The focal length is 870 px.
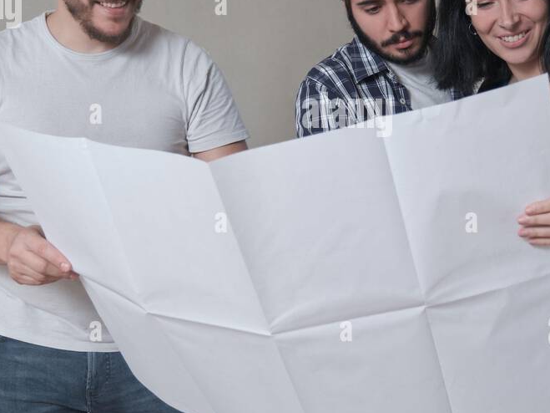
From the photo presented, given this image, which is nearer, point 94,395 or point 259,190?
point 259,190

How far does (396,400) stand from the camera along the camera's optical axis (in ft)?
3.16

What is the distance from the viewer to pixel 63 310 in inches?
57.8

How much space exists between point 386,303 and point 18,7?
8.05 ft

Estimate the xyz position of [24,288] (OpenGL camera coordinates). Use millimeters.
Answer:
(-407, -133, -1470)

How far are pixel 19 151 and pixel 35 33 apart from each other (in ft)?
1.52

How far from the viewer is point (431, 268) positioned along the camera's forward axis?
0.89 meters

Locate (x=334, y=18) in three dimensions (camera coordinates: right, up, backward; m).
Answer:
(0.25, 0.78, -3.58)

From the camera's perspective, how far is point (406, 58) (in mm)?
1506

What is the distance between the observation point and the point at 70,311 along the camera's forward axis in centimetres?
147

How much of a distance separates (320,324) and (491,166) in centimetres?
24

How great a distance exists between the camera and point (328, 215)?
0.85 m

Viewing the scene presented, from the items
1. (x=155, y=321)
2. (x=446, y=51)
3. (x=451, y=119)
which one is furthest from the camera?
(x=446, y=51)

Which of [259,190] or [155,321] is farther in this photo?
[155,321]

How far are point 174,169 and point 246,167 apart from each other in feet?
0.29

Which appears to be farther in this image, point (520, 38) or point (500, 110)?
point (520, 38)

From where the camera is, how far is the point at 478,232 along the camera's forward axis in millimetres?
884

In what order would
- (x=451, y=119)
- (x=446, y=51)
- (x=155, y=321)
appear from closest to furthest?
(x=451, y=119) → (x=155, y=321) → (x=446, y=51)

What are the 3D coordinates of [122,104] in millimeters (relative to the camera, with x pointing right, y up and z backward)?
(-253, 169, -1462)

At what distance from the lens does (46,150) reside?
1033mm

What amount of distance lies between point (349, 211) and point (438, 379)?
232 mm

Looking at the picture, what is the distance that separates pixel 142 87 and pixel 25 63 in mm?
192

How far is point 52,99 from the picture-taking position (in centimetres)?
145
